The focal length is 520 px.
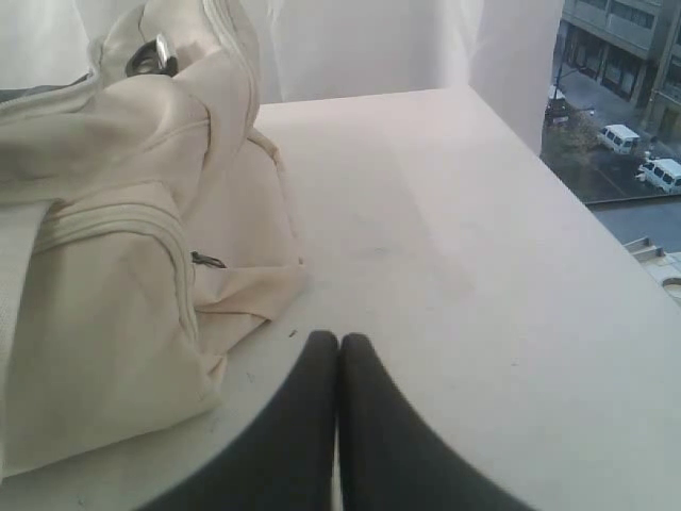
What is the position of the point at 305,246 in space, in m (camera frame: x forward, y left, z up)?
(0.426, 0.027, -0.011)

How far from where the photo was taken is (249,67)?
30.3 centimetres

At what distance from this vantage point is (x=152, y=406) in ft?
0.838

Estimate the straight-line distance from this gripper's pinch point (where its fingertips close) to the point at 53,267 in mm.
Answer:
144

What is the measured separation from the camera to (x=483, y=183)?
1.590 ft

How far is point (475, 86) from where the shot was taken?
28.79 inches

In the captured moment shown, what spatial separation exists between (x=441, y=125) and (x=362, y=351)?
0.523 m

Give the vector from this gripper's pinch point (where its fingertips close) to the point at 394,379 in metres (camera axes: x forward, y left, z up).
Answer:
(0.189, -0.033, -0.054)

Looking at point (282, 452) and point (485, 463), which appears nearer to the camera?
point (282, 452)

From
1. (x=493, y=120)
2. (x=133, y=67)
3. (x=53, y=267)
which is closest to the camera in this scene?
(x=53, y=267)

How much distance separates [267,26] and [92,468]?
58.3cm

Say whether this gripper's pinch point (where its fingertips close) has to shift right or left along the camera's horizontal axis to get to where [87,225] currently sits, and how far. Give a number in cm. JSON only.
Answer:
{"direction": "left", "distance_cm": 10.0}

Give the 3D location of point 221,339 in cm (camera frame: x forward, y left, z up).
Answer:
(34.0, 7.6, -6.9)

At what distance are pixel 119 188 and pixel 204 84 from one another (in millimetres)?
70

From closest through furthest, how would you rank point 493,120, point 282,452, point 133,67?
point 282,452
point 133,67
point 493,120

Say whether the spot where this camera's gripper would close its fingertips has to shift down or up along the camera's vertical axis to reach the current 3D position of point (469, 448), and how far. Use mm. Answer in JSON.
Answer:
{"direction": "down", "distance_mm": 79}

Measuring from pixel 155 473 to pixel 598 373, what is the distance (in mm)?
248

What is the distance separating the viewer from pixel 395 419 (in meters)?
0.082

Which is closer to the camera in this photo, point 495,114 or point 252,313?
point 252,313

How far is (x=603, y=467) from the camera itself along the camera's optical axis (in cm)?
25.5

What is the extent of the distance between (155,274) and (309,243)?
0.701 ft

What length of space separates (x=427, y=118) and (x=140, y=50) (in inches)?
14.59

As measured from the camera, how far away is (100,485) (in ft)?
0.887

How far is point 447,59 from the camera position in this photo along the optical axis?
2.436 ft

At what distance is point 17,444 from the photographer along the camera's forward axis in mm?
231

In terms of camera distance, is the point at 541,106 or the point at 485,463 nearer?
the point at 485,463

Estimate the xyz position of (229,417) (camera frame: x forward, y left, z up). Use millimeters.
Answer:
(298, 62, -105)
